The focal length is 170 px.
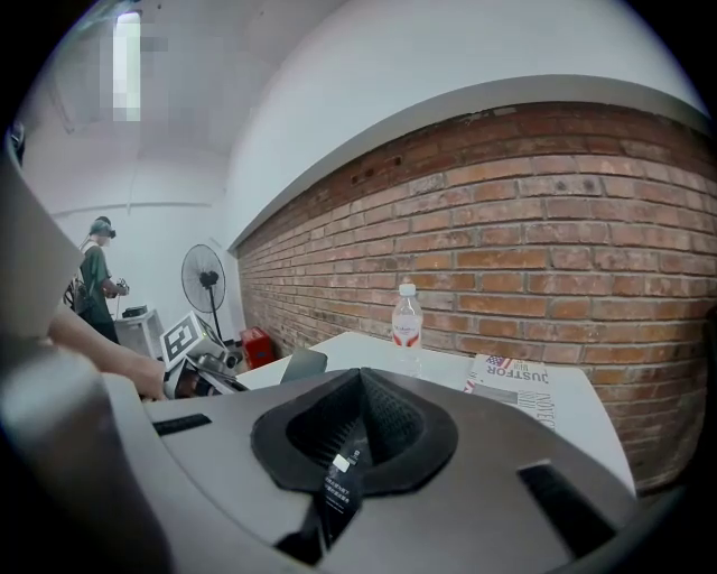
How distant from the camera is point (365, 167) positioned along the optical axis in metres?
0.579

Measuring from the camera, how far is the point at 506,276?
0.343m

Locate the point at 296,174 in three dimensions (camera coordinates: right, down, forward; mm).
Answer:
(-278, -492, 647)

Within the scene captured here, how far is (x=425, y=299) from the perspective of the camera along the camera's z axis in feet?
1.628

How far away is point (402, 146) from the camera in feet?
1.547

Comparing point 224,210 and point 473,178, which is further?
point 224,210

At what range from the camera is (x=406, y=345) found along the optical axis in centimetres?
31.8

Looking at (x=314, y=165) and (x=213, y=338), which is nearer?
(x=213, y=338)

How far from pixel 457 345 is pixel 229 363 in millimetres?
541

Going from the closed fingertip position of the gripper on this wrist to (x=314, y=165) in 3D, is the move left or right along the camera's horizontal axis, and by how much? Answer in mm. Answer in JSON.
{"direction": "left", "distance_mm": 168}

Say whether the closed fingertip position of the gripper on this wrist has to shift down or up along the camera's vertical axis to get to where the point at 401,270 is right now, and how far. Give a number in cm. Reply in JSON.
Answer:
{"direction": "up", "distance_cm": 10.0}

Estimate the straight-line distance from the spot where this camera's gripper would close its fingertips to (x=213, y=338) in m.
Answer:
0.228

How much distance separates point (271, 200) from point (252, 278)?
117.3 cm

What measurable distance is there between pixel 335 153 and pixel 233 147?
9.645ft

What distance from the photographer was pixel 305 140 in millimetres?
585

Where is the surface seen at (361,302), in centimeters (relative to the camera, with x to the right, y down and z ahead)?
(0.8, 6.7, 66.9)

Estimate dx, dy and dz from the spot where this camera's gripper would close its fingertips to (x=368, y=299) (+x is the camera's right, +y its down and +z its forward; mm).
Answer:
(41, 3, 537)

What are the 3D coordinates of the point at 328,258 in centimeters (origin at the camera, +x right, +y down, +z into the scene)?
(-14.1, -12.5, 77.3)

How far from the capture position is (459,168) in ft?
1.237

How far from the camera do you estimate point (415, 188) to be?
0.474 meters

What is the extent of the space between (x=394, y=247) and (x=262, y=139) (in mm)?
1362

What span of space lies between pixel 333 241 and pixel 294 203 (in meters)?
0.463

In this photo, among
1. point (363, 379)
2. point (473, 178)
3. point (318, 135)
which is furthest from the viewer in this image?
point (318, 135)

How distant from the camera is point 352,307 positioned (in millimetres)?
704

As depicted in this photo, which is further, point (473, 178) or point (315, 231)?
point (315, 231)

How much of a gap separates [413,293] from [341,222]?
504mm

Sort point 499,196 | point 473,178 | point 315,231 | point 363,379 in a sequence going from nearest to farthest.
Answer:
point 363,379, point 499,196, point 473,178, point 315,231
